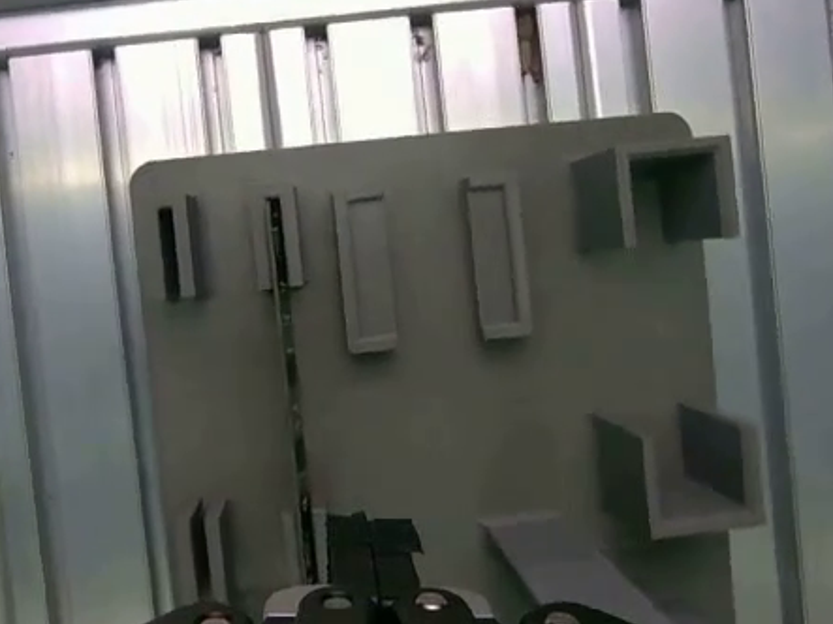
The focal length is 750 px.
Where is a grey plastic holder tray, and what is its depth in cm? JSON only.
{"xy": [469, 341], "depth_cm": 27.2}
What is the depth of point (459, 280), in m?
0.272
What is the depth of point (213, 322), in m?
0.271
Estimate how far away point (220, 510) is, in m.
0.259
